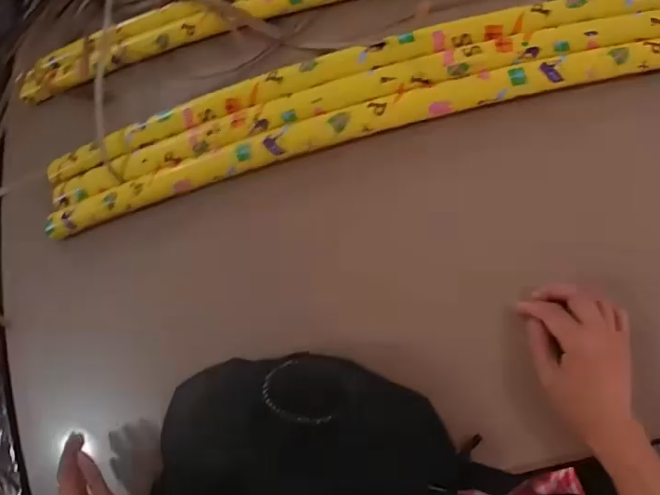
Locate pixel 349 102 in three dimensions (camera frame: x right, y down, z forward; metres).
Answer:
(0.015, -0.132, 0.511)

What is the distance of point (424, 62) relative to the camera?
1.637ft

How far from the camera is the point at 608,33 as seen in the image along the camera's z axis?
44.7cm

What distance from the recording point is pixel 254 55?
58.6cm

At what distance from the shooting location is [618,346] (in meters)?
0.40

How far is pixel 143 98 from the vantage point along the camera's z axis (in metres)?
0.64

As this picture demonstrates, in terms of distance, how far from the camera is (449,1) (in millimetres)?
510

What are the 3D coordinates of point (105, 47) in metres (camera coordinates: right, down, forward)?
(-0.283, -0.238, 0.627)

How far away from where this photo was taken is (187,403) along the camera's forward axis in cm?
49.4

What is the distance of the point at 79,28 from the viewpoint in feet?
2.16

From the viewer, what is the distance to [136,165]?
572mm

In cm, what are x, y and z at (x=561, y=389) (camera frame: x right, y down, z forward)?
(17.8, 11.2, 40.9)
